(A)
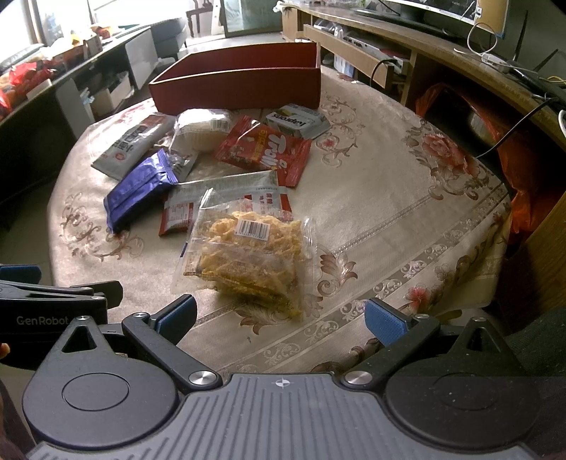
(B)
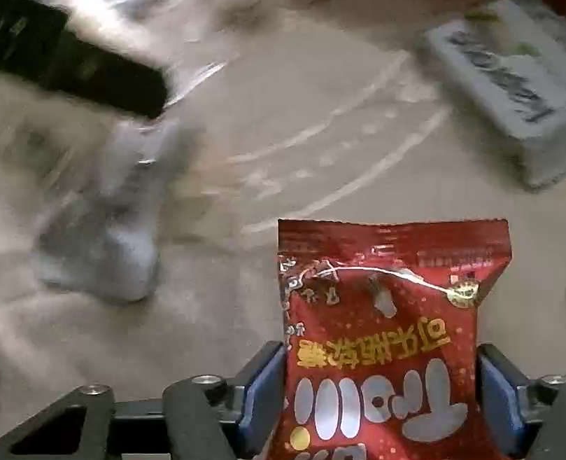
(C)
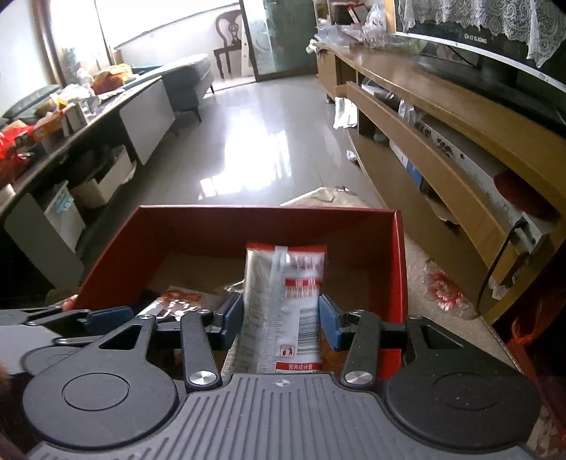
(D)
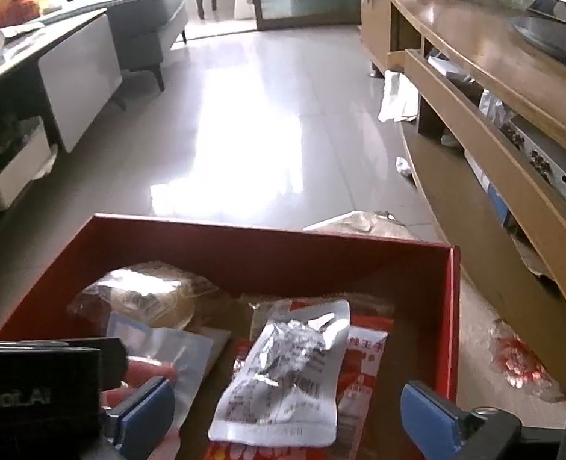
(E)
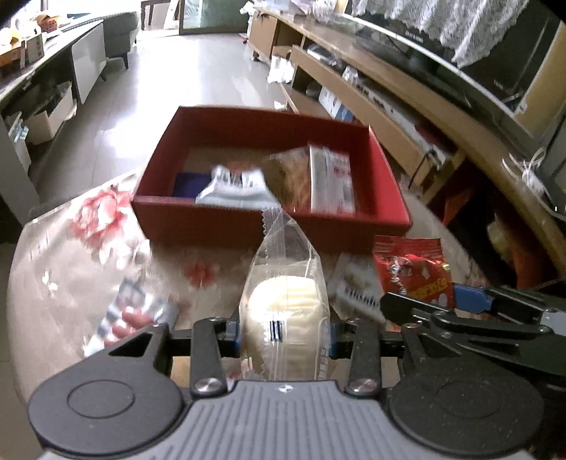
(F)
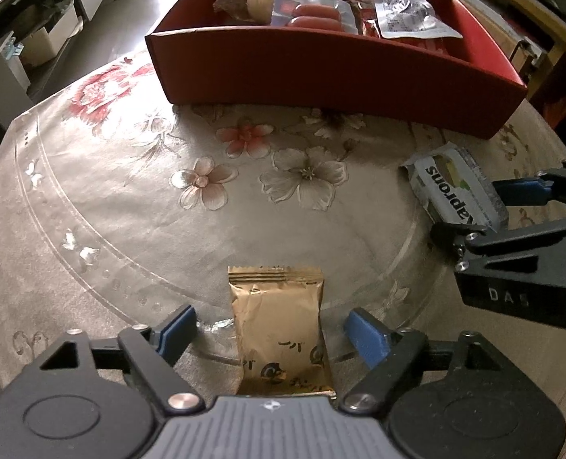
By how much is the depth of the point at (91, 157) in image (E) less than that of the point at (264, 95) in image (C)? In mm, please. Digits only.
1118
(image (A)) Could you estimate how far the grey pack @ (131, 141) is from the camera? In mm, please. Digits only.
301
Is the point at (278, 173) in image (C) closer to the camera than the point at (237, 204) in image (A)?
no
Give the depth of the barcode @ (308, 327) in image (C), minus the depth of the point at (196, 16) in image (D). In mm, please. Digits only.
-2975
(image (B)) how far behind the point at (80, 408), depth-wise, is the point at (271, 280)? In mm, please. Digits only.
98
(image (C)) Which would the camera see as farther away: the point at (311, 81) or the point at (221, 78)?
point at (221, 78)
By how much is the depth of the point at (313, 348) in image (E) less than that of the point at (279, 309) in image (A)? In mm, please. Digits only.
94
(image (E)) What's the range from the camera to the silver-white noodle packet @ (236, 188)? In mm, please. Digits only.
236
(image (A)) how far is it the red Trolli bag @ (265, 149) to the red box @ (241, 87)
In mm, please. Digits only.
145
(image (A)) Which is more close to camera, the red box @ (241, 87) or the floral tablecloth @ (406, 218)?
floral tablecloth
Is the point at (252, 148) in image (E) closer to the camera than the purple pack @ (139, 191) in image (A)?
no
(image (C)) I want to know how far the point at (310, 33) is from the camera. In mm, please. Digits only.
1977
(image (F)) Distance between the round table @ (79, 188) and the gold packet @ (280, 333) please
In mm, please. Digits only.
175
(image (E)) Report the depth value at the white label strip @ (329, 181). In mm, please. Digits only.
305
